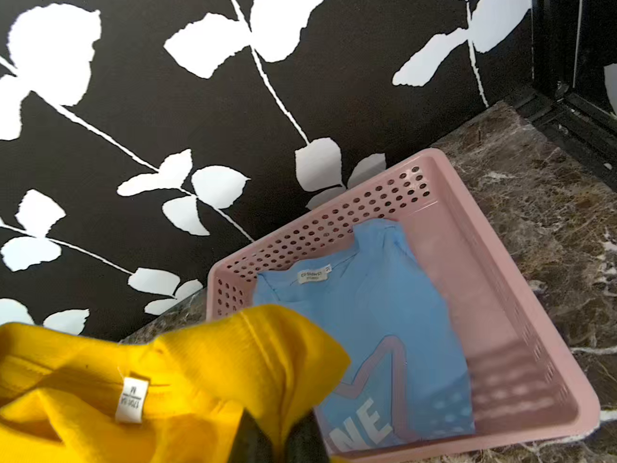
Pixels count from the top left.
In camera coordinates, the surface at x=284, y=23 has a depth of 31.3 centimeters.
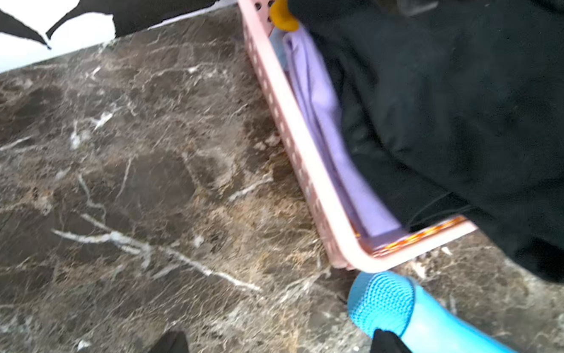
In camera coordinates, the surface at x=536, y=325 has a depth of 23.1 centimeters.
